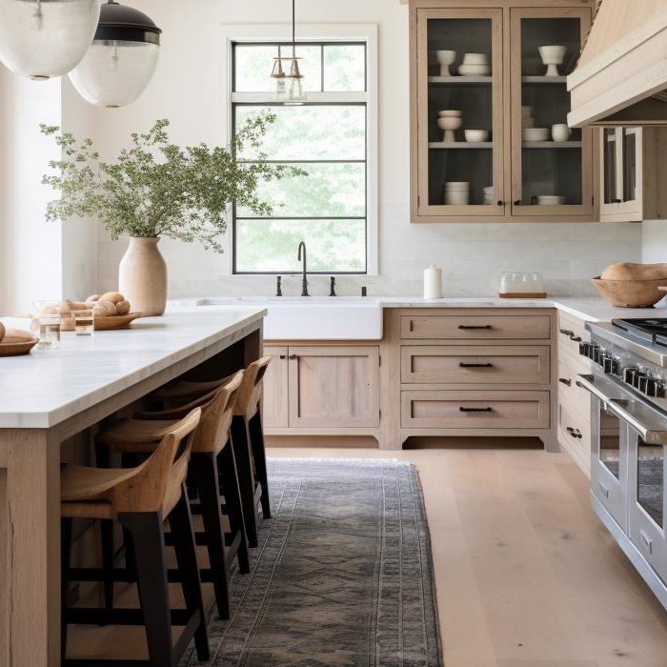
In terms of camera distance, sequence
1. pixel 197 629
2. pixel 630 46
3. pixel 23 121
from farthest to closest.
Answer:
1. pixel 23 121
2. pixel 630 46
3. pixel 197 629

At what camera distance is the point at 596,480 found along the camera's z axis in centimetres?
419

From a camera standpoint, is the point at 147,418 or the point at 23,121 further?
the point at 23,121

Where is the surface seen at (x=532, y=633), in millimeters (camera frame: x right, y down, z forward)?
(598, 901, 3134)

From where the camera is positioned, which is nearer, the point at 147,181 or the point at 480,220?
the point at 147,181

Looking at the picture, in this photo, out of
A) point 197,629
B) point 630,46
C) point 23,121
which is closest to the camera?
point 197,629

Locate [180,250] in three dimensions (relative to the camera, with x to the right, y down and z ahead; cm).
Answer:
(-98, -54, 655)

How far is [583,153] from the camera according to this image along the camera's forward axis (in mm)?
6001

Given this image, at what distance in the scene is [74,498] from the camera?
2.33 meters

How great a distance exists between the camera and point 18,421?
6.33 feet

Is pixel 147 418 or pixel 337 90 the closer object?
pixel 147 418

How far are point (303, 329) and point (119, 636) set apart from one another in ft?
9.61

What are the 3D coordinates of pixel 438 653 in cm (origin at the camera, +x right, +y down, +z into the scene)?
(30, 91, 297)

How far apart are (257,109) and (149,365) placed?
413cm

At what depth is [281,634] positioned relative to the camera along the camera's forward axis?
3114 mm

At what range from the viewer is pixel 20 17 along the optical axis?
262cm

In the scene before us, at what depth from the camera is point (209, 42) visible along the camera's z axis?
639 centimetres

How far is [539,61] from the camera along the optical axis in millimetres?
6006

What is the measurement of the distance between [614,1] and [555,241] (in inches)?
99.6

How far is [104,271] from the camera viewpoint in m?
6.59

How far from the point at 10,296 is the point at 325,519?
8.44 feet

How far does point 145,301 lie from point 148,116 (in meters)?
2.63

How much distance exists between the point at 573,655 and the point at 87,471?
4.83 feet
